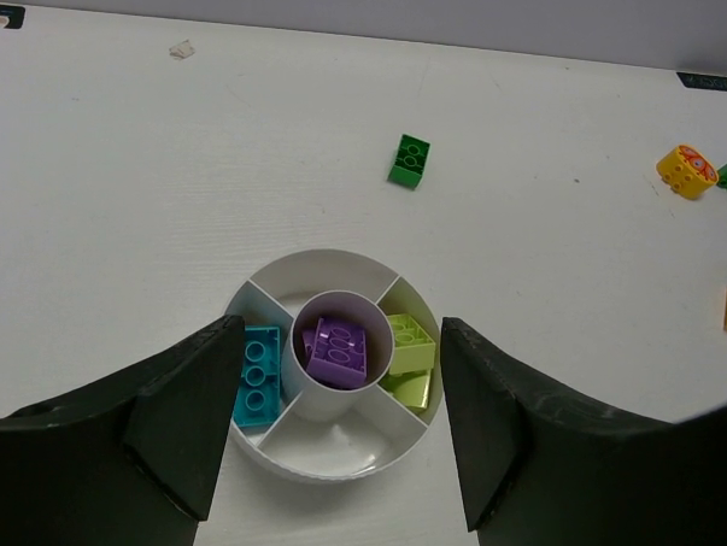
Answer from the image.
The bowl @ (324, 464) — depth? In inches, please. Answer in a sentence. The z-distance from the camera to the bowl @ (324, 464) is 13.7in.
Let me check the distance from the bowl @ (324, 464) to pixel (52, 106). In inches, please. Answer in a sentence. In the real scene, the bowl @ (324, 464) and pixel (52, 106) are separated by 16.1in, point to point.
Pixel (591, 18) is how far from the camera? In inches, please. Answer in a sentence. In camera coordinates, pixel (591, 18) has a depth of 24.4in.
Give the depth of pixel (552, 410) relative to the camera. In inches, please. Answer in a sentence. The z-distance from the camera to pixel (552, 410) is 3.0in.
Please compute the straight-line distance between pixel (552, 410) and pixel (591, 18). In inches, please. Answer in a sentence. As the crow flies, pixel (552, 410) to pixel (591, 18) is 27.7in.
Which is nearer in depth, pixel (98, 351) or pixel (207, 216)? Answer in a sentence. Between pixel (98, 351) and pixel (207, 216), the one more in the foreground is pixel (98, 351).
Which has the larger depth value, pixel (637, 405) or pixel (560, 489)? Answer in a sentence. For pixel (637, 405) versus pixel (560, 489), the deeper object is pixel (637, 405).
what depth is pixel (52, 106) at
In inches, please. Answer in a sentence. The estimated depth of pixel (52, 106) from the camera is 17.2in.
